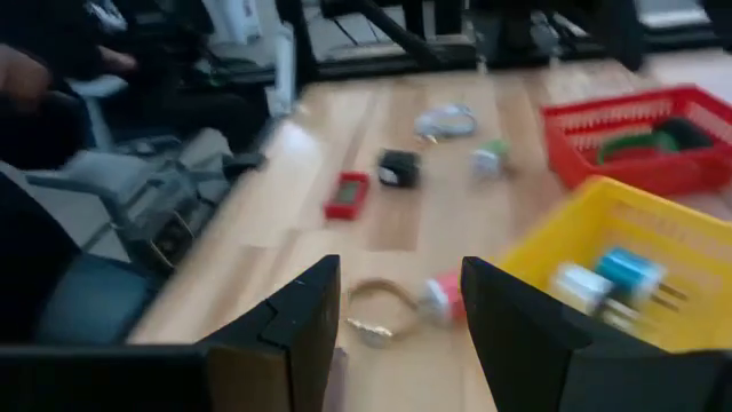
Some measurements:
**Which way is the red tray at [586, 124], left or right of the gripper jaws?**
right

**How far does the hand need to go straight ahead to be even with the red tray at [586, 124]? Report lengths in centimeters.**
30 cm

